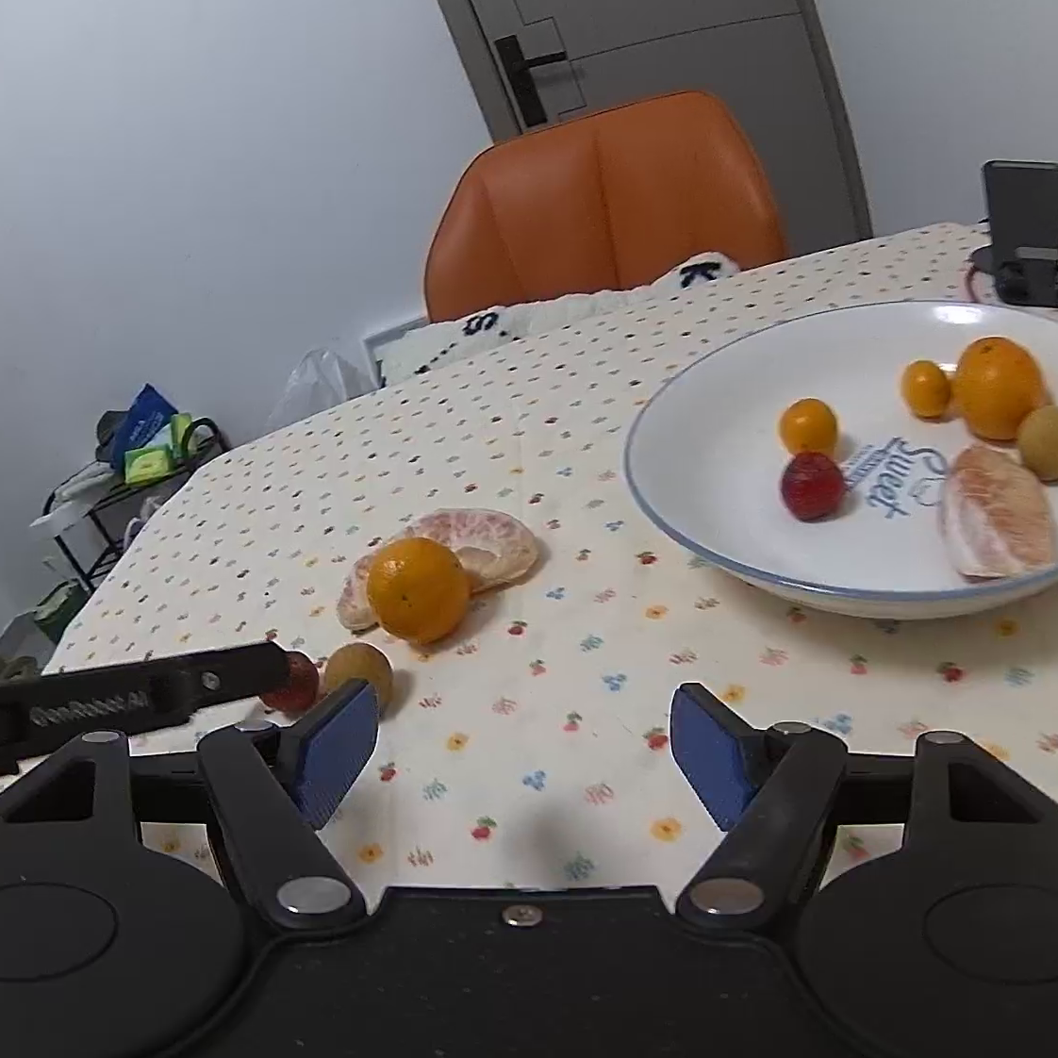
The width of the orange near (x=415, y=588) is 4 cm.
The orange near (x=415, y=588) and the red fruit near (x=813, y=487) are 14 cm apart.
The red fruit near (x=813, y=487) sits 23 cm from the camera.
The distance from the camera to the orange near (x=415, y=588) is 25 cm.
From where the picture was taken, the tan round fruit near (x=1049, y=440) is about 19 cm away.
